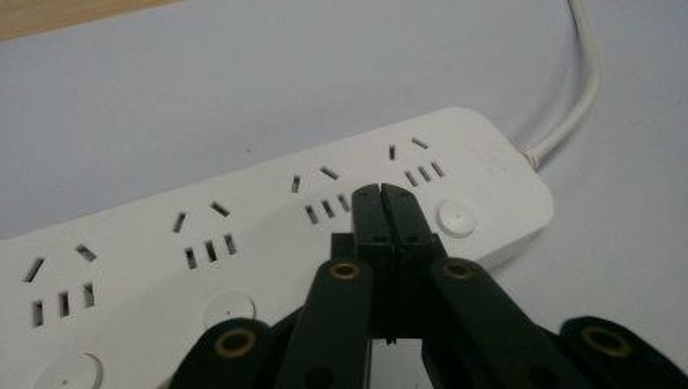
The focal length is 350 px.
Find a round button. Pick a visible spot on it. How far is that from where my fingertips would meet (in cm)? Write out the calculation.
Where the fingertips would meet: at (374, 218), depth ≈ 11.4 cm
Round button: at (455, 219), depth ≈ 12.9 cm
Forward = object depth - fingertip depth = 12.9 - 11.4 = 1.5 cm
Right of the fingertips ≈ 3.1 cm
Down from the fingertips ≈ 0.2 cm
Distance = √(forward² + right² + down²) = √(1.5² + 3.1² + 0.2²) = 3.4 cm
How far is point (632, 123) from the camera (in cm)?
21.7
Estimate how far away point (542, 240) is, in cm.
16.6
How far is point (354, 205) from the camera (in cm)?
9.3
